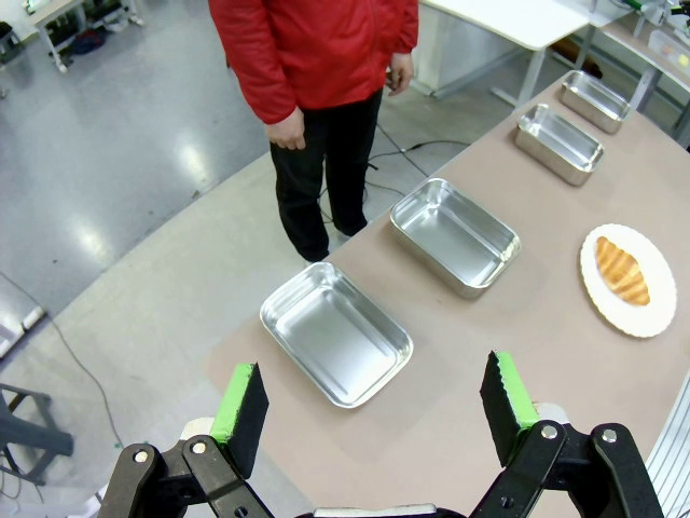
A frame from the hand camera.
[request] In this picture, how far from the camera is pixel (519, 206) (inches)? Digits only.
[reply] 25.5
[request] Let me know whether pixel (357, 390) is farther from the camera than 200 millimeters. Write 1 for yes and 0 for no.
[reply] 1
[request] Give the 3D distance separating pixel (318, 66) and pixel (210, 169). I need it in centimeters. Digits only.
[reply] 136.3
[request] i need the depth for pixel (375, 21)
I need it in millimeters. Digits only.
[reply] 700
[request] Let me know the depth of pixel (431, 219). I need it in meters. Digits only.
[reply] 0.635
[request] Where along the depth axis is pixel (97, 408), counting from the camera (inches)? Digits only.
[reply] 51.6
